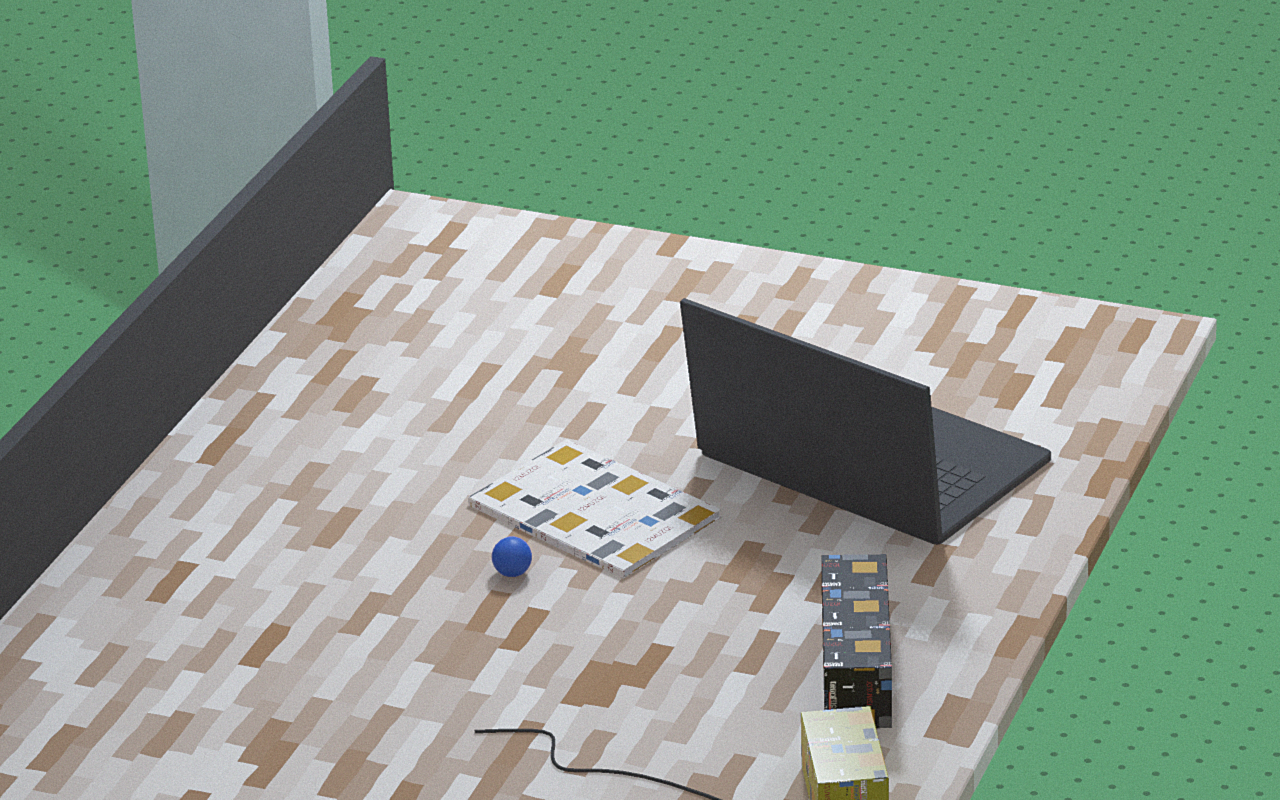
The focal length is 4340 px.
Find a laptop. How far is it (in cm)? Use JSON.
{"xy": [843, 429], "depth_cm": 460.2}
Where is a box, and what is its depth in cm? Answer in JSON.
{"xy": [842, 755], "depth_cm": 417.7}
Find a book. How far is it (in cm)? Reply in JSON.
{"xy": [594, 508], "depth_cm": 467.4}
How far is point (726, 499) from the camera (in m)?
4.702
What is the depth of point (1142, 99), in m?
7.176
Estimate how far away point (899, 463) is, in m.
4.574
